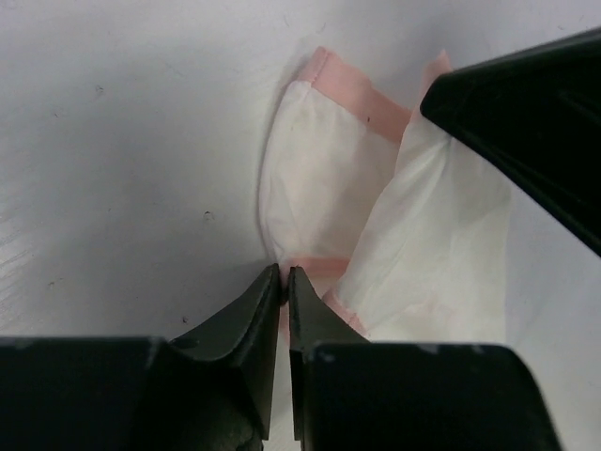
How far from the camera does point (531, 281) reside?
0.895ft

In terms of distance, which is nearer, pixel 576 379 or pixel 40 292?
pixel 40 292

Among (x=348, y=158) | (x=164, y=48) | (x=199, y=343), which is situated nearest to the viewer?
(x=199, y=343)

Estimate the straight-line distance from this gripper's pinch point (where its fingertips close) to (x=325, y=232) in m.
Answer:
0.028

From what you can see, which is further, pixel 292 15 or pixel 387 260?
pixel 387 260

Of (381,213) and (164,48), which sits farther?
(381,213)

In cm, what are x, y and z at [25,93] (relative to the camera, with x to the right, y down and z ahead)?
(-7.8, -3.9, 10.4)

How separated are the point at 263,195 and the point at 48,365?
11.7 cm

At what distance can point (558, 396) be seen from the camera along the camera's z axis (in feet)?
1.026

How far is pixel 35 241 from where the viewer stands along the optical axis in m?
0.108

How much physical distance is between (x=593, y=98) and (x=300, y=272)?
0.094 m

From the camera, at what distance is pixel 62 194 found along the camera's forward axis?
0.362 ft

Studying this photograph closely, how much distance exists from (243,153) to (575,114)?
0.103m

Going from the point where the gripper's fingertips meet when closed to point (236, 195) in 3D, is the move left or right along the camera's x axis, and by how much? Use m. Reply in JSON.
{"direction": "left", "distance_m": 0.019}

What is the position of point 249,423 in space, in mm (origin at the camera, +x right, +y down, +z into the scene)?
(-9, 37, 70)

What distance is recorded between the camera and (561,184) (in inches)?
3.89

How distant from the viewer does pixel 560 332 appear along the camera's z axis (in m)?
0.306

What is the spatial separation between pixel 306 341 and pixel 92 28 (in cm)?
11.2

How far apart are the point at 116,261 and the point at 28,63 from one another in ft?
0.205

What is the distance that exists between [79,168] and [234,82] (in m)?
0.062

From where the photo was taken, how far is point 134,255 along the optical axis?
0.123m

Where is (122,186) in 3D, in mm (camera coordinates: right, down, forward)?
(-57, -14, 119)

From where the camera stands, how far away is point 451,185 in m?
0.186

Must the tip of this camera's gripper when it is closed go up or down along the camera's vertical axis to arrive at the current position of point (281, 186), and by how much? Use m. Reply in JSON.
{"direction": "up", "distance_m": 0.035}

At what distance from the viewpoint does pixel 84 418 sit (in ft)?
0.096

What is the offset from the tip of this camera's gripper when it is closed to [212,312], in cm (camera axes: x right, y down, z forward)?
(-2.7, 1.4, -1.0)

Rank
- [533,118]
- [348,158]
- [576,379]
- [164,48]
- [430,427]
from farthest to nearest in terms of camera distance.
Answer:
1. [576,379]
2. [348,158]
3. [164,48]
4. [533,118]
5. [430,427]
